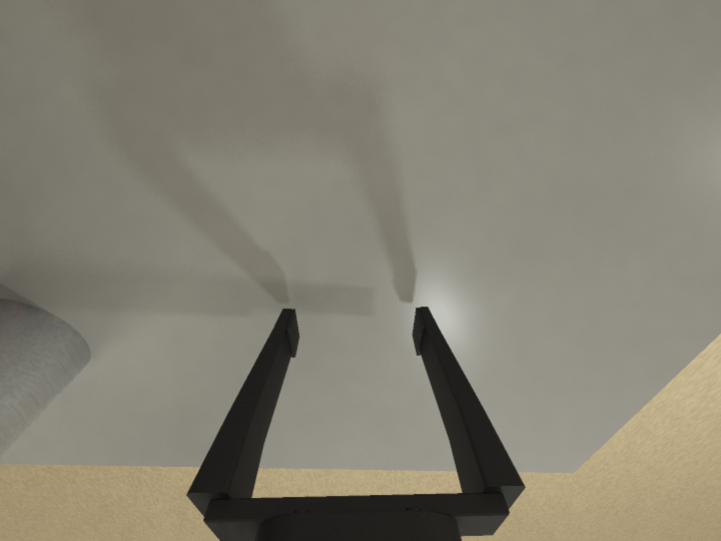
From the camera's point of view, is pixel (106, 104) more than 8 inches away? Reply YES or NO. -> NO
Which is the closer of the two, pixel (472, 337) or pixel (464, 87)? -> pixel (464, 87)
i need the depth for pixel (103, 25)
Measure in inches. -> roughly 4.3 inches
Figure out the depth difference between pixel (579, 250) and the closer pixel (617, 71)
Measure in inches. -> roughly 1.8 inches
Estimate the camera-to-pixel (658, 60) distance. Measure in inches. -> roughly 4.6 inches
